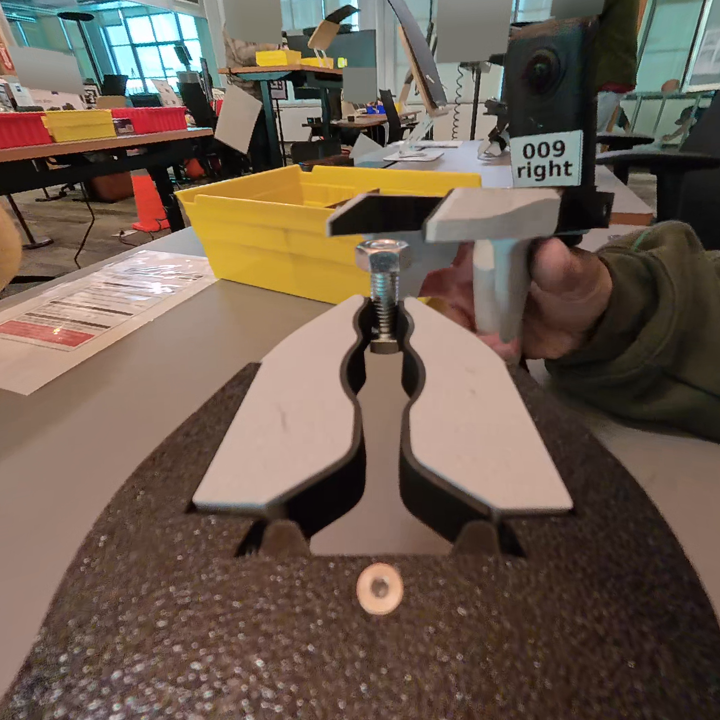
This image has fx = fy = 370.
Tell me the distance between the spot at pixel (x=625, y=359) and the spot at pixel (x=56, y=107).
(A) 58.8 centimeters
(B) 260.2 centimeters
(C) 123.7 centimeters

B

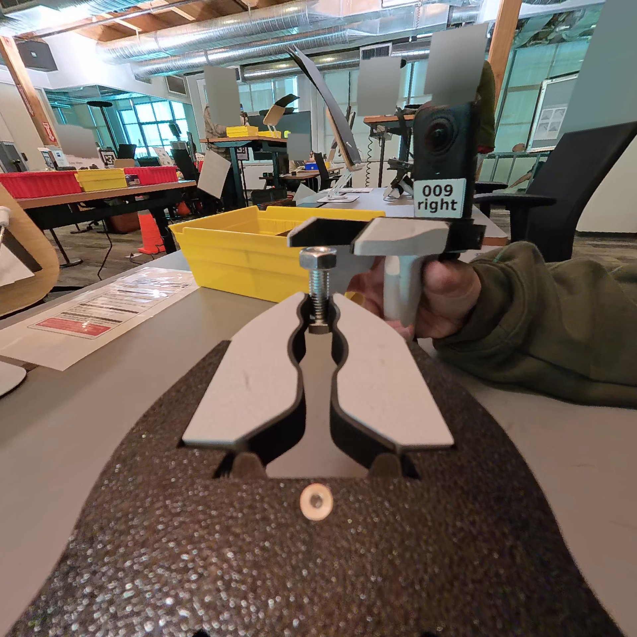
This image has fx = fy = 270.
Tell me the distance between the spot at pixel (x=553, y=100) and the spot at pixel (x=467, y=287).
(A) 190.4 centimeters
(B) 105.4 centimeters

A

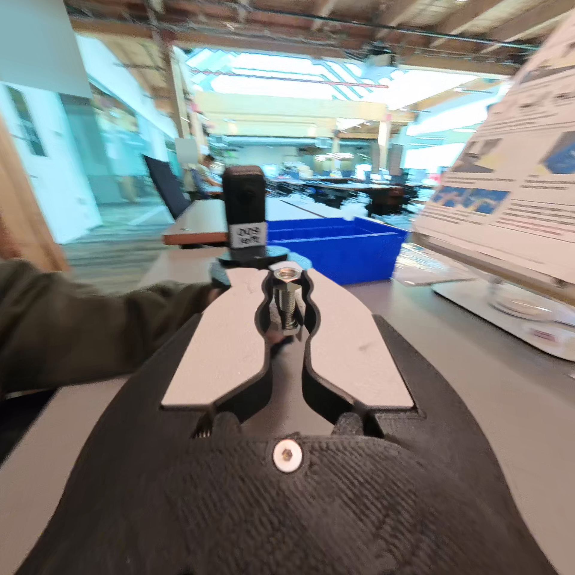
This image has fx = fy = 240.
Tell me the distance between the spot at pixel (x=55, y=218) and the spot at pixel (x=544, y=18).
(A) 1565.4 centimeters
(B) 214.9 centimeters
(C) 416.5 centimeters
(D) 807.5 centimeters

D

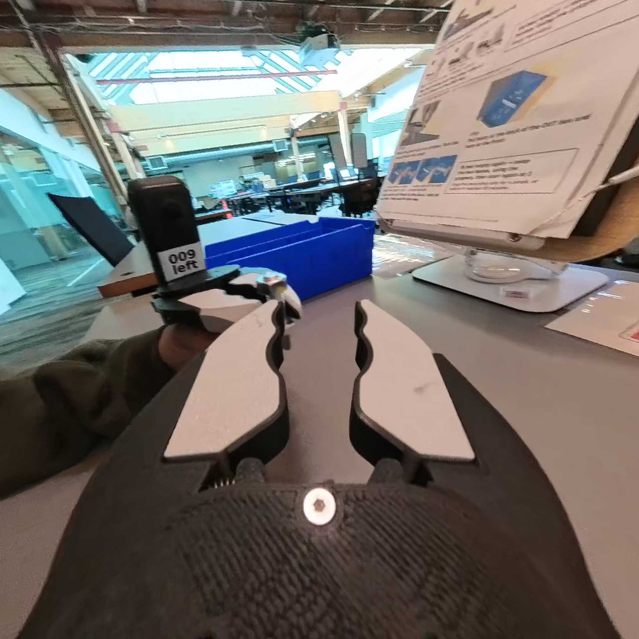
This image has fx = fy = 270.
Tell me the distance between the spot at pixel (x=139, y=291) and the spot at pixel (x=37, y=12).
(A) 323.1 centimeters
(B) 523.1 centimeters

B

